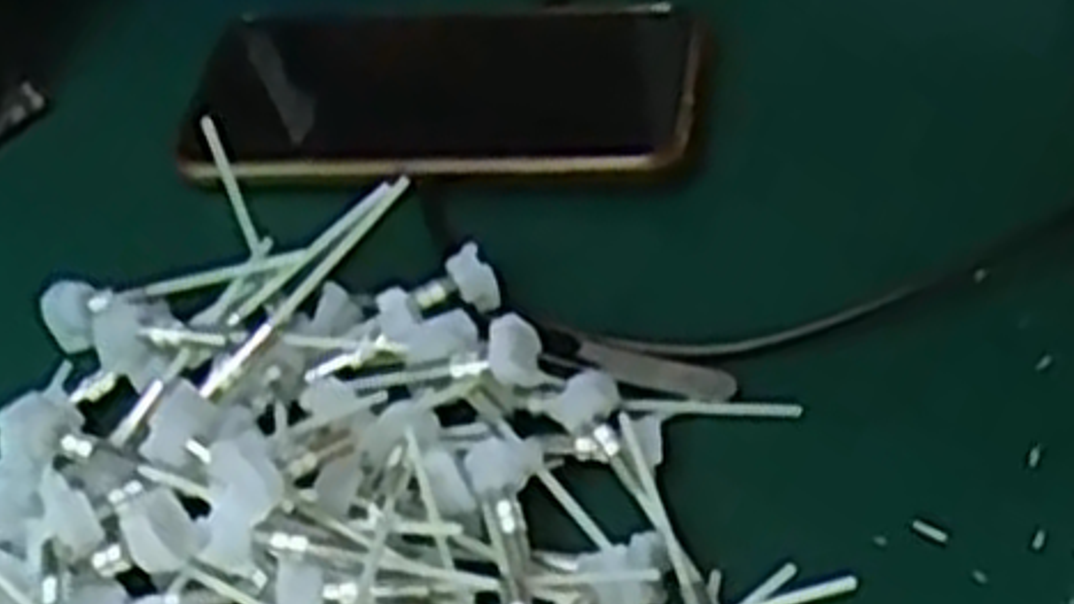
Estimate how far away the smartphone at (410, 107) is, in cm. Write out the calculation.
Edge pixels: (190, 101), (699, 91)
Actual span across the line of sight ≈ 16.2 cm
Span in the image = sqrt((699 - 190)^2 + (101 - 91)^2) = 509 px
Focal length ≈ 1560 px
Distance = focal length * actual span / span in the image = 1560 * 16.2 / 509 = 49.7 cm
